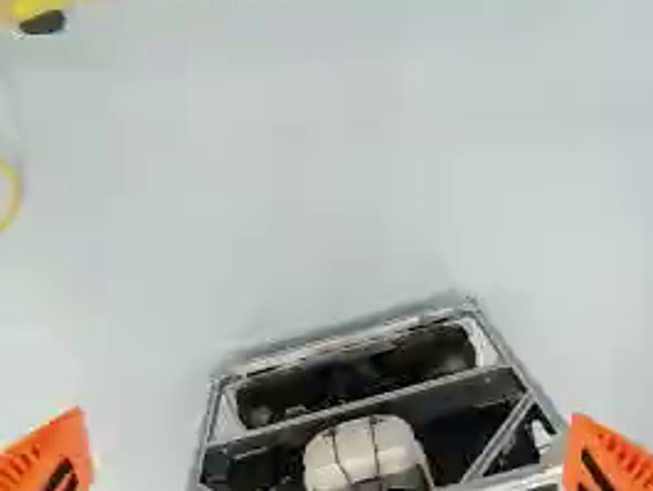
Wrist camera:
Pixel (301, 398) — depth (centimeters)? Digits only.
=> 111.3
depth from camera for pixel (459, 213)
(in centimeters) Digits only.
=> 116.0
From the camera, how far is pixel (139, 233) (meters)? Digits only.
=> 1.137
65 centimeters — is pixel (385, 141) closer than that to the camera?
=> No
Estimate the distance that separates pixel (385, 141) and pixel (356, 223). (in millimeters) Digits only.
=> 163
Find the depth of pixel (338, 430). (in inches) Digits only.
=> 31.5
